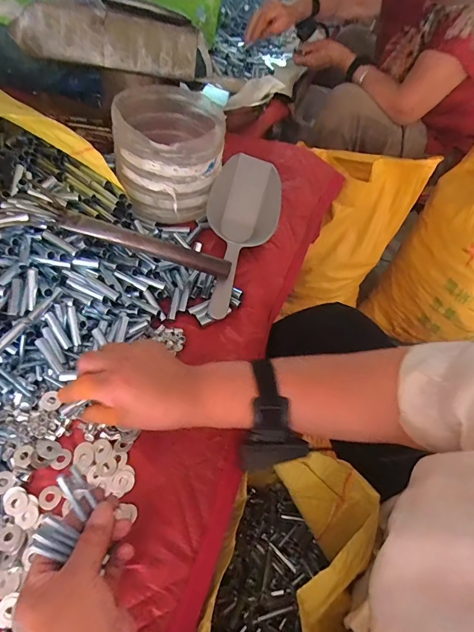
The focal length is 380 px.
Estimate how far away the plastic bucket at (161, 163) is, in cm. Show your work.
Opposite edges: (168, 85), (168, 224)
True size ≈ 21.0 cm
Apparent size = 224 − 85 = 139 px
Distance = focal length × true size / apparent size = 380 × 21.0 / 139 = 57.4 cm
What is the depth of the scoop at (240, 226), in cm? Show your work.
Opposite edges: (261, 159), (209, 317)
True size ≈ 25.2 cm
Apparent size = √((261 − 209)² + (317 − 159)²) = 166 px
Distance = focal length × true size / apparent size = 380 × 25.2 / 166 = 57.7 cm
